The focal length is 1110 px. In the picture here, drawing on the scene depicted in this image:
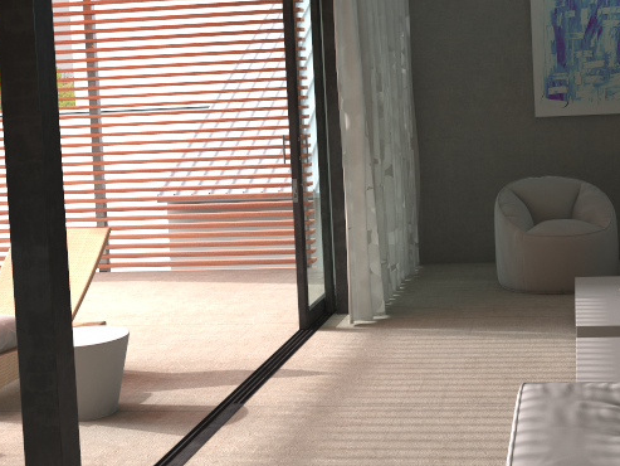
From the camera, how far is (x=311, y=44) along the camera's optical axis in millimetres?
7713

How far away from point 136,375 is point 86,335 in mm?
791

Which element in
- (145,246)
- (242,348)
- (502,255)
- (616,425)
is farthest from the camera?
(145,246)

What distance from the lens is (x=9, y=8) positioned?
331 centimetres

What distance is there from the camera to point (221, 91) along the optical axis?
9.92 m

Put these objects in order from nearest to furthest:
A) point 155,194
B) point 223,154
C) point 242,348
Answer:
1. point 242,348
2. point 223,154
3. point 155,194

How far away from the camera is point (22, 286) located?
11.2 feet

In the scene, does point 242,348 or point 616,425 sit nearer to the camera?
point 616,425

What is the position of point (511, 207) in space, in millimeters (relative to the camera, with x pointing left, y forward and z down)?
(-1510, 8267, -191)

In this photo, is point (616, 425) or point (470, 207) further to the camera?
point (470, 207)

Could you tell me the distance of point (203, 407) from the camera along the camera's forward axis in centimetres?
582

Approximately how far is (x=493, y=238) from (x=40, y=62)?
21.7 ft

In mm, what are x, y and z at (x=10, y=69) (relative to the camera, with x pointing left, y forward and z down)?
(881, 3340, -484)

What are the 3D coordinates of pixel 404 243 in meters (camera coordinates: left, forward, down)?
(-0.75, 8.87, 0.08)

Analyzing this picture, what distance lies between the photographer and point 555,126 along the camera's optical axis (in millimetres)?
9228

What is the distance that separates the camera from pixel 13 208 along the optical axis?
3.40 m

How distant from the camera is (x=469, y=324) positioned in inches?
283

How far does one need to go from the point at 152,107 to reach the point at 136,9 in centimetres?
933

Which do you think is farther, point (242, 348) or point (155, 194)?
point (155, 194)

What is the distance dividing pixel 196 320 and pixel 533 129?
332 centimetres

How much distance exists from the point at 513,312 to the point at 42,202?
466 centimetres

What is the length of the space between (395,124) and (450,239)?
145 cm

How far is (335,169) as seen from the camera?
25.1 ft
